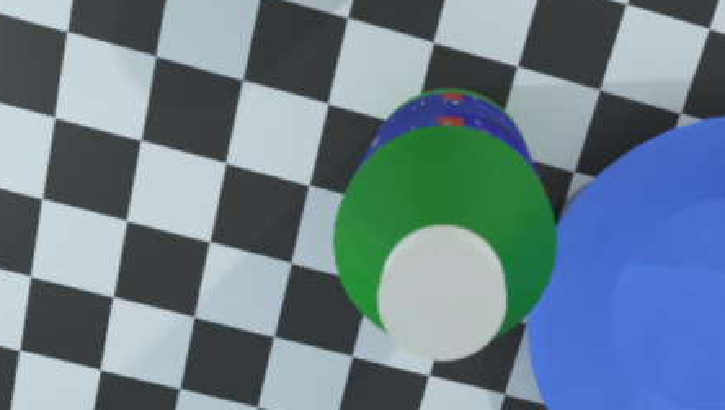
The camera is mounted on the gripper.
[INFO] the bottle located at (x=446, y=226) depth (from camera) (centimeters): 23
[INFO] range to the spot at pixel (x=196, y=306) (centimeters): 40
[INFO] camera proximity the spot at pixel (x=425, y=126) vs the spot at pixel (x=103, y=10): spot at pixel (x=425, y=126)
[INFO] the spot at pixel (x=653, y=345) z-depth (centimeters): 38
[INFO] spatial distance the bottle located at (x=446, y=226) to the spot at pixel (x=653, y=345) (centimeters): 19
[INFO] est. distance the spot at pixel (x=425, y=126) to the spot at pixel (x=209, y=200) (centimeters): 14
